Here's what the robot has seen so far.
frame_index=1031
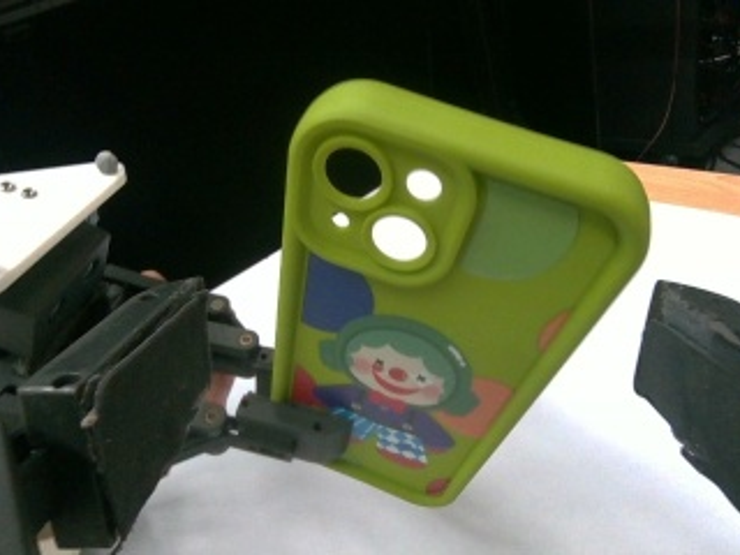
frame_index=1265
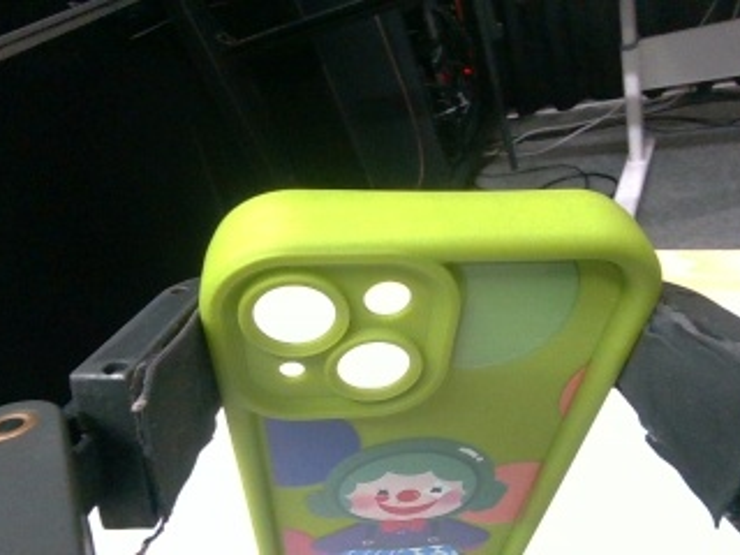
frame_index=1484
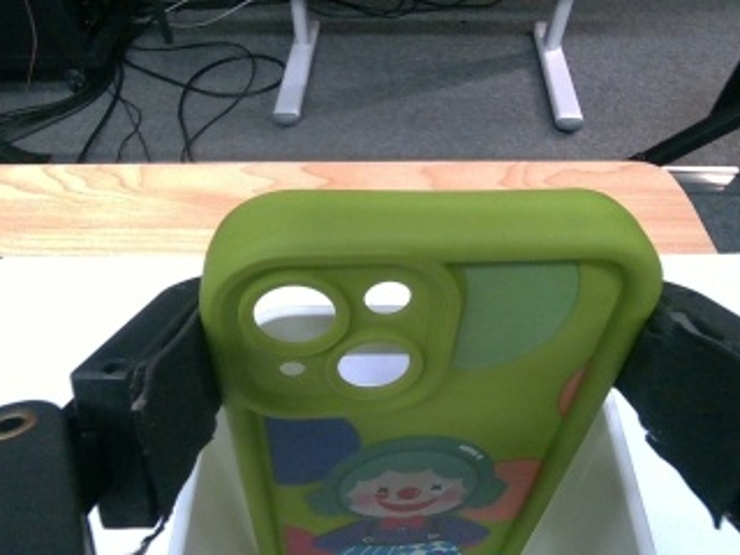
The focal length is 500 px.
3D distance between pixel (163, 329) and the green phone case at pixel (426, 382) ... 4.3 cm
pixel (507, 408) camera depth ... 9.3 cm
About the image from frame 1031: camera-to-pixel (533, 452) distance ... 28.0 cm
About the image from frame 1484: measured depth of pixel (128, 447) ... 6.5 cm
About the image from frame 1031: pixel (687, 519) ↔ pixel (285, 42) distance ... 116.5 cm
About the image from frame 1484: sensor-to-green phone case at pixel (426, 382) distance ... 8.6 cm
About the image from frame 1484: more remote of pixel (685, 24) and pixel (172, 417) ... Pixel (685, 24)
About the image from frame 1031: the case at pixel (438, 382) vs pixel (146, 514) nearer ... The case at pixel (438, 382)
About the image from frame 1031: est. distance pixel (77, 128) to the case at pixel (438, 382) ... 102.0 cm
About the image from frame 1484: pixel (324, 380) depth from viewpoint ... 8.5 cm
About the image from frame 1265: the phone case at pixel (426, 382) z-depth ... 8.5 cm
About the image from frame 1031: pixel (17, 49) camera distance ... 84.7 cm
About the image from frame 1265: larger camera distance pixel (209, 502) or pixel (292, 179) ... Pixel (292, 179)
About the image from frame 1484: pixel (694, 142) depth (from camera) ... 114.3 cm
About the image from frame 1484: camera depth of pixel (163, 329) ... 7.3 cm
